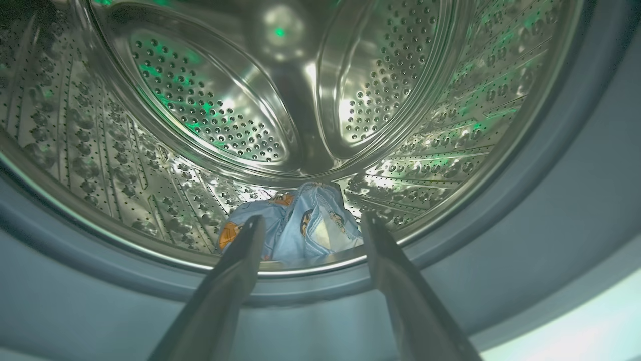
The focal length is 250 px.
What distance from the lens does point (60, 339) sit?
105 mm

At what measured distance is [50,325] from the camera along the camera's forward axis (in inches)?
4.15

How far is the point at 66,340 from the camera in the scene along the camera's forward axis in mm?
107

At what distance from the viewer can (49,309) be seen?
10.8cm

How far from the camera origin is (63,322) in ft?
0.362
